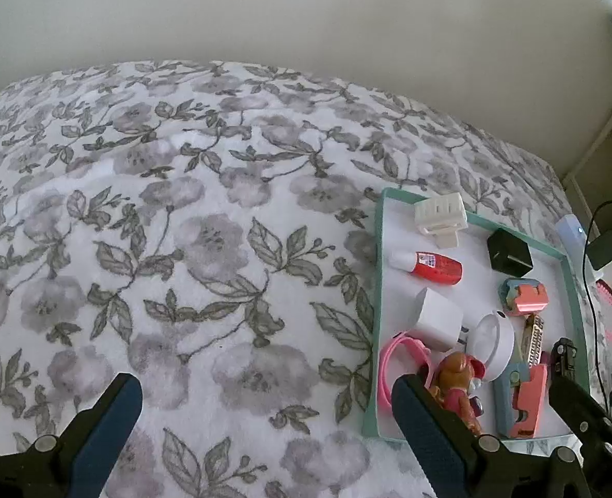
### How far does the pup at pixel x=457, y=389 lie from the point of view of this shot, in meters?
0.202 meters

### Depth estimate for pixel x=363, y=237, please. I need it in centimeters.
30.9 centimeters

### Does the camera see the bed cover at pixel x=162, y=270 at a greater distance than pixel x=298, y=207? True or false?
false

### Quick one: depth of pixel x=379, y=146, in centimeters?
37.5 centimeters

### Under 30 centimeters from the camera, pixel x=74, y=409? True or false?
true

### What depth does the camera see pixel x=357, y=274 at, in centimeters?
28.5 centimeters

